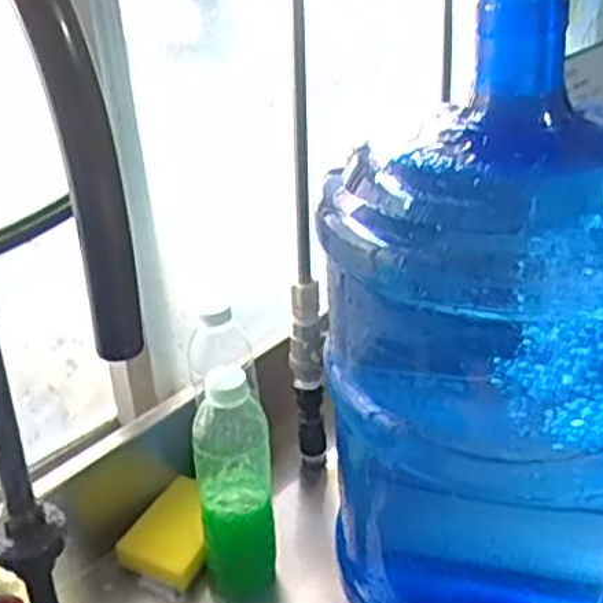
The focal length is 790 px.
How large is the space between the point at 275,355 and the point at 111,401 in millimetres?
187

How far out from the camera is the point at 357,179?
1.670 feet

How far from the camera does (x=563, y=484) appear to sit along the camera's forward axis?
1.901 feet

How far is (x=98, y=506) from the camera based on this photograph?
0.736m

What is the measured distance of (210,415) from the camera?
0.615m

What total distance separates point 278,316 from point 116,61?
0.342 m

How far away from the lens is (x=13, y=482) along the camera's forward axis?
0.530 meters

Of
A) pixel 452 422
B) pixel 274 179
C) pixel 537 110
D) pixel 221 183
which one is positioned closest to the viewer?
pixel 537 110

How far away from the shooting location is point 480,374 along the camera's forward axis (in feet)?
1.748

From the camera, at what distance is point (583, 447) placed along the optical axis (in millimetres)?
556

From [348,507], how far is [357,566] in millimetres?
43

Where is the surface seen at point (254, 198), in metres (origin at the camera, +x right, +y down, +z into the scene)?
(-0.051, -0.113, 0.862)

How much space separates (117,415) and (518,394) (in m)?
0.460

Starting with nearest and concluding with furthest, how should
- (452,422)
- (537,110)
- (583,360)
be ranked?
(537,110)
(583,360)
(452,422)

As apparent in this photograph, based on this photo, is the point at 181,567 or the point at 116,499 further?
the point at 116,499

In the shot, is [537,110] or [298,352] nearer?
[537,110]

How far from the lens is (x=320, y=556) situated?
2.398ft

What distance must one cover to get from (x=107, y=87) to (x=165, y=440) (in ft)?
1.095

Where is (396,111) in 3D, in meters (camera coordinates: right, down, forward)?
(0.110, -0.221, 0.918)

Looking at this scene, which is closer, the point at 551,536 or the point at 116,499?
the point at 551,536

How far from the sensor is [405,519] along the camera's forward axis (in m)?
0.619

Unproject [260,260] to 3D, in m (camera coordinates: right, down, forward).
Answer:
(-0.046, -0.046, 0.874)

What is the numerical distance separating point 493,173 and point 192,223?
21.76 inches
